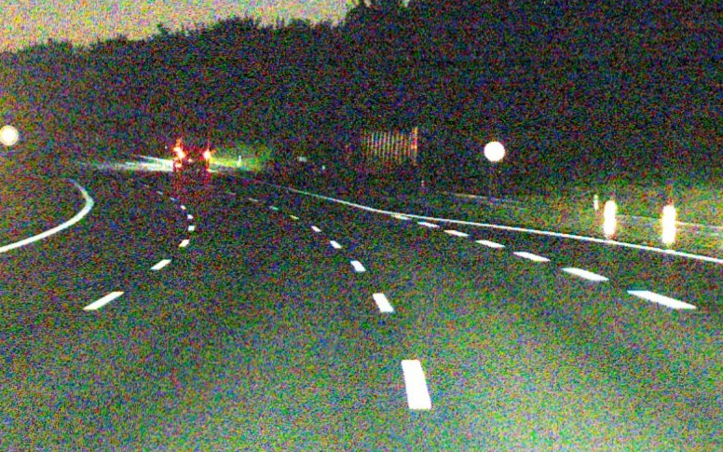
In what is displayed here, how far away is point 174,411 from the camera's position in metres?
21.9

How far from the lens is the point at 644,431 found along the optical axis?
20290 millimetres

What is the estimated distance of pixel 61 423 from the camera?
2066 cm

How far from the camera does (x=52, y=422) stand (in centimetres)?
2082

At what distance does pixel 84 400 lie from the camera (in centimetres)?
2296

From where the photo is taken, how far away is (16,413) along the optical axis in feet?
71.0

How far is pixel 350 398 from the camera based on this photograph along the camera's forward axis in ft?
76.4

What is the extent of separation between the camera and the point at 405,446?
62.6 feet

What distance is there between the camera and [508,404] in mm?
22933
